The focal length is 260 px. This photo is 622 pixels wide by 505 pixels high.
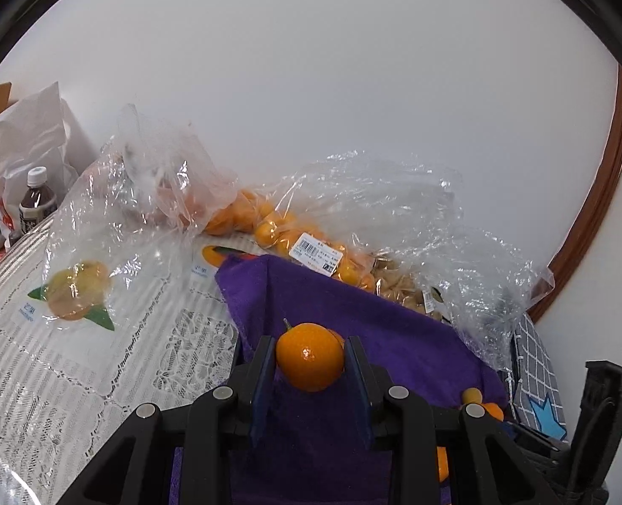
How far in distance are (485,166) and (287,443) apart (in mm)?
504

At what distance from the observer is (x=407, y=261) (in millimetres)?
354

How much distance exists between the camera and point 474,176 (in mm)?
391

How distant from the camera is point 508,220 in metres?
0.434

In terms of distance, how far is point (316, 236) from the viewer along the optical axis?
33.0 centimetres

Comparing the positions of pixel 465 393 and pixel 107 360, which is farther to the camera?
pixel 465 393

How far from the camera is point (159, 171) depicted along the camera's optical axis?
211 mm

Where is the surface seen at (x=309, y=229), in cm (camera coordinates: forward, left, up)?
(33.2, 0.2, 2.9)

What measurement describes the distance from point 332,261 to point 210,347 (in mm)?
182

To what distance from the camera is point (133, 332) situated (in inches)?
5.90

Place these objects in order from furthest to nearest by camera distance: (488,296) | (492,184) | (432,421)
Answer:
(492,184), (488,296), (432,421)

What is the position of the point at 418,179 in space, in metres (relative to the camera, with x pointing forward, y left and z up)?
(0.302, -0.135, 0.095)

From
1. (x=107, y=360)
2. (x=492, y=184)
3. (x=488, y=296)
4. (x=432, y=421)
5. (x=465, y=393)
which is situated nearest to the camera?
(x=432, y=421)

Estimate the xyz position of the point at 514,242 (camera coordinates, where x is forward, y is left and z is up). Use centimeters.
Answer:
(46.1, -46.2, 3.5)

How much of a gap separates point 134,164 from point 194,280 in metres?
0.133

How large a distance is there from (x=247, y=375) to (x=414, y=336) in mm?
255

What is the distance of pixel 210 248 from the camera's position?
26.7cm

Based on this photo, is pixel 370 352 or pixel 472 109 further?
pixel 472 109

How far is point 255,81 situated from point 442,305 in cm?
41.0

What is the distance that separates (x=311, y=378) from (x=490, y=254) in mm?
327

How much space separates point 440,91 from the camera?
0.320 meters

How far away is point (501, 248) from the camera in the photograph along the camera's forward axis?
28.1 centimetres

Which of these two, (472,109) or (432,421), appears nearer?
(432,421)
